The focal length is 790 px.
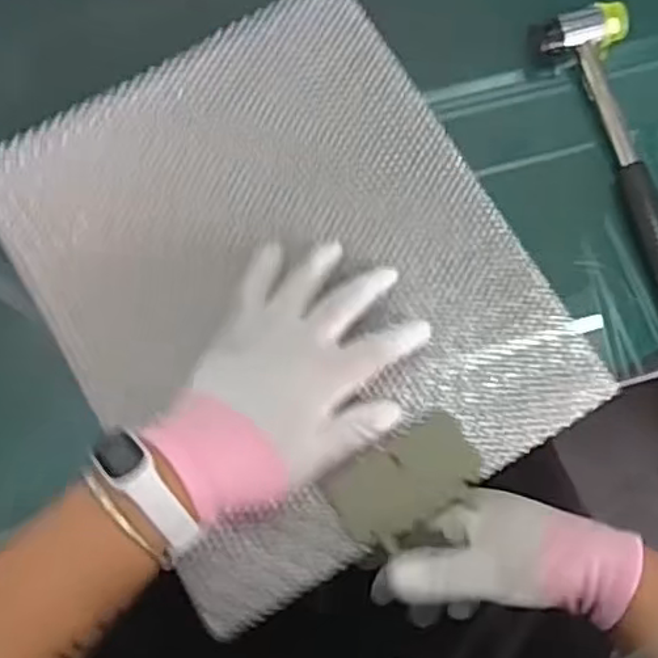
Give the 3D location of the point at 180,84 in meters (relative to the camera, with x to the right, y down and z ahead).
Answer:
(-0.095, -0.157, 0.530)

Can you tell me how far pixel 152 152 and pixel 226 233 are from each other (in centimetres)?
7.1

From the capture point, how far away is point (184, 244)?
0.510 meters

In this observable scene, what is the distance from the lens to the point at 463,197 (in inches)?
19.85

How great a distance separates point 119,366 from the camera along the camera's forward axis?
1.603ft

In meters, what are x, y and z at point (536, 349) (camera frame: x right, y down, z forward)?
(0.127, 0.012, 0.479)

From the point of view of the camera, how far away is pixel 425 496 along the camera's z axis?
46.1cm

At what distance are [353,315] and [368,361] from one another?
2.9 centimetres

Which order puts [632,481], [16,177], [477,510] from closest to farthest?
[477,510] < [16,177] < [632,481]

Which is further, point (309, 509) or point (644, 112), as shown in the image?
point (644, 112)

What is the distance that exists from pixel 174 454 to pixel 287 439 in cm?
6.3

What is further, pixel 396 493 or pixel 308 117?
pixel 308 117

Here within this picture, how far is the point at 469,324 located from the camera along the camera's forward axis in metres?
0.487

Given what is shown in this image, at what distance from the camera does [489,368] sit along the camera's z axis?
477 mm

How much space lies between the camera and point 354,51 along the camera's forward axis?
52.7 cm

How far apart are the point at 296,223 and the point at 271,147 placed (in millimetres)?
54

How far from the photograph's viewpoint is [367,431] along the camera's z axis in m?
0.454

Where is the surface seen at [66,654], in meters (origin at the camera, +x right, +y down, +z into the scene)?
(-0.125, 0.155, 0.379)

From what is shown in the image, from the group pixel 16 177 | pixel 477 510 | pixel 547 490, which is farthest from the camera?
pixel 547 490

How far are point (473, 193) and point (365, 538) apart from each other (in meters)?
0.225

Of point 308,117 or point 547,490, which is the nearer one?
point 308,117

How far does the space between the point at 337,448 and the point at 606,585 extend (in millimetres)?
163

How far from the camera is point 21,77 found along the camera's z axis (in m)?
0.924
